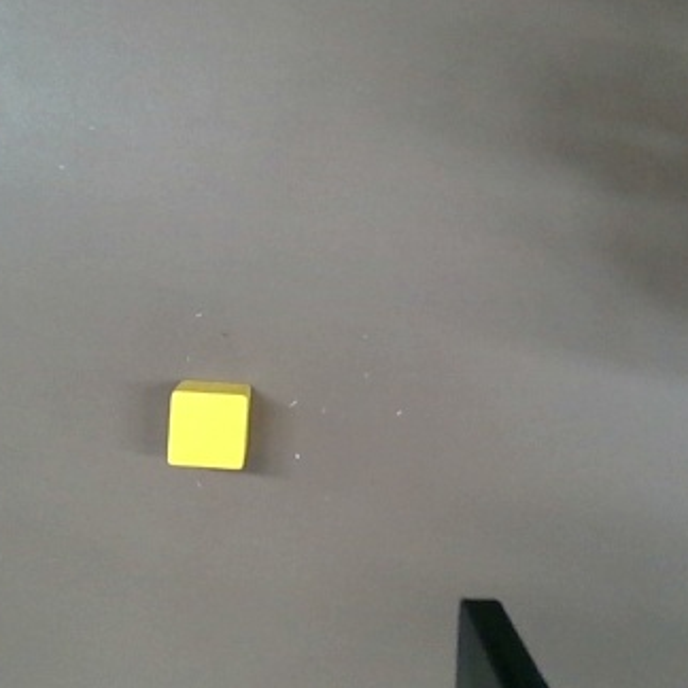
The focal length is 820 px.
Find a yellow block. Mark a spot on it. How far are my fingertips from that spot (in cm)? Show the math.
Where the fingertips would meet: pixel (225, 618), depth: about 16.4 cm
Yellow block: pixel (211, 413), depth: about 53.0 cm
Ahead = object depth - fingertip depth = 53.0 - 16.4 = 36.6 cm
Right of the fingertips: about -3.3 cm
Down from the fingertips: about 0.0 cm
Total distance = sqrt(ahead^2 + right^2 + down^2) = sqrt(36.6^2 + (-3.3)^2 + 0.0^2) = 36.7 cm
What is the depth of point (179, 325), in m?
0.58
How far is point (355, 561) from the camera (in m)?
0.58
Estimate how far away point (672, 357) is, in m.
0.56
